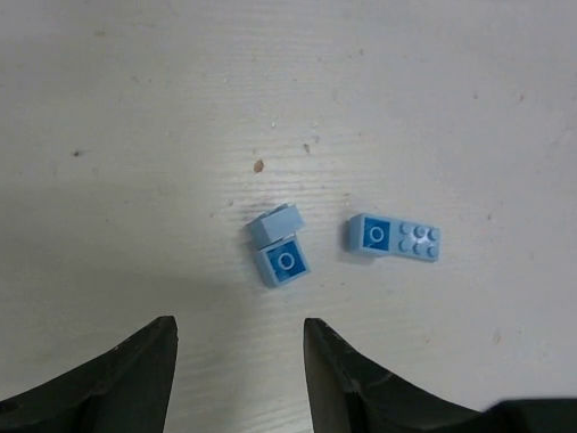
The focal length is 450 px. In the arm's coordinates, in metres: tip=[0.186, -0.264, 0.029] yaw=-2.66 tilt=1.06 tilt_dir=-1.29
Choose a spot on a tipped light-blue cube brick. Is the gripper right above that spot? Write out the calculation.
Tipped light-blue cube brick: pixel (280, 248)
Spot straight below the gripper: (226, 329)
Offset right in the picture ≈ 0.021 m
Offset up in the picture ≈ 0.032 m
Picture right, in the arm's axes = (cos(yaw), sin(yaw)) = (cos(-2.66), sin(-2.66)) = (-0.886, -0.463)
Picture up, in the arm's axes = (-sin(yaw), cos(yaw)) = (0.463, -0.886)
Move = offset right × picture right + offset up × picture up = 0.021 × (-0.886, -0.463) + 0.032 × (0.463, -0.886) = (-0.004, -0.038) m
New position = tip + move = (0.186, -0.264) + (-0.004, -0.038) = (0.182, -0.302) m
Length of the move = √((-0.004)² + (-0.038)²) = 0.038 m
Lined up (within 0.02 m)? 0.038 ≥ 0.02, so no
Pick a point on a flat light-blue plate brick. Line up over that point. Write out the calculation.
Flat light-blue plate brick: pixel (393, 236)
Spot straight below the gripper: (226, 329)
Offset right in the picture ≈ 0.077 m
Offset up in the picture ≈ 0.041 m
Picture right, in the arm's axes = (cos(yaw), sin(yaw)) = (cos(-2.66), sin(-2.66)) = (-0.886, -0.463)
Picture up, in the arm's axes = (-sin(yaw), cos(yaw)) = (0.463, -0.886)
Move = offset right × picture right + offset up × picture up = 0.077 × (-0.886, -0.463) + 0.041 × (0.463, -0.886) = (-0.049, -0.072) m
New position = tip + move = (0.186, -0.264) + (-0.049, -0.072) = (0.137, -0.336) m
Length of the move = √((-0.049)² + (-0.072)²) = 0.087 m
Already lined up (within 0.02 m)? 0.087 ≥ 0.02, so no
